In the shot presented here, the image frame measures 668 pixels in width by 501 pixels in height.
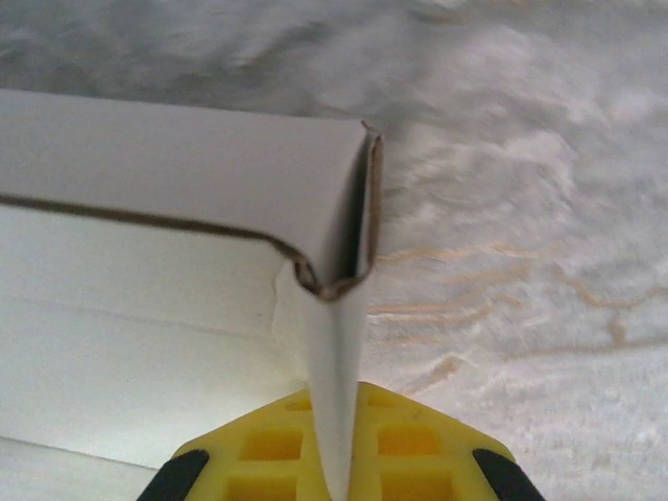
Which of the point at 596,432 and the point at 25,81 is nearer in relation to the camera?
the point at 25,81

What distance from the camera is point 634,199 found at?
9.2 centimetres

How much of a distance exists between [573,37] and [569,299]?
6.3cm

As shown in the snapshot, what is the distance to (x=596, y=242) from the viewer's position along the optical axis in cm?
9.8

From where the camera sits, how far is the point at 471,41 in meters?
0.081

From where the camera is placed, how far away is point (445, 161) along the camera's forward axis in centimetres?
9.4

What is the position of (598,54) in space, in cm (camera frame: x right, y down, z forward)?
(5.2, -3.9, 7.9)

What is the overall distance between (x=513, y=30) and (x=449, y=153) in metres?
0.027

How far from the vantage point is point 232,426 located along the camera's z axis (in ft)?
0.237

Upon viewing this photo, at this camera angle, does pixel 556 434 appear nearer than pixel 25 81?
No

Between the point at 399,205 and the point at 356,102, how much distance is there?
0.026 m

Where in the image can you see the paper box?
(157,313)

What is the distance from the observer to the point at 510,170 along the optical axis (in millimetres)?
93

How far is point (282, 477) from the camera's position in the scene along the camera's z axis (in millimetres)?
59

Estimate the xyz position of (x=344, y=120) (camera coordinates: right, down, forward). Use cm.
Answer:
(0.2, -2.9, 9.2)

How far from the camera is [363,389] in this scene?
8.7cm

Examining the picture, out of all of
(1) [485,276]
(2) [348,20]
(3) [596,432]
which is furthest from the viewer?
(3) [596,432]

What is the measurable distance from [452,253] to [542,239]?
0.85 inches
